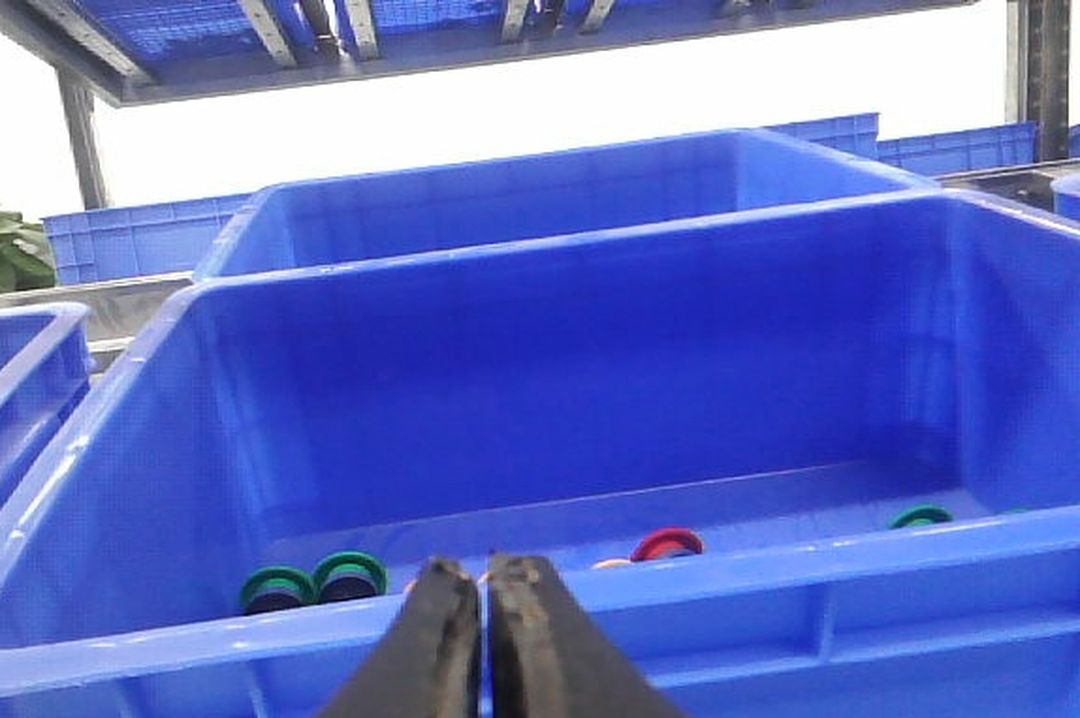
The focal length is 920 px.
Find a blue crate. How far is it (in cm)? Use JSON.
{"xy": [412, 211], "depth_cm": 78.6}
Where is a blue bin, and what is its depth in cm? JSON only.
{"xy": [764, 380], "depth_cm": 53.4}
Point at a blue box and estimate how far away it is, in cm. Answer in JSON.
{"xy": [1001, 145], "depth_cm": 170.1}
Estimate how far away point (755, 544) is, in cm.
49.8
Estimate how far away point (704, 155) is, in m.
0.780
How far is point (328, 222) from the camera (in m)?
0.783
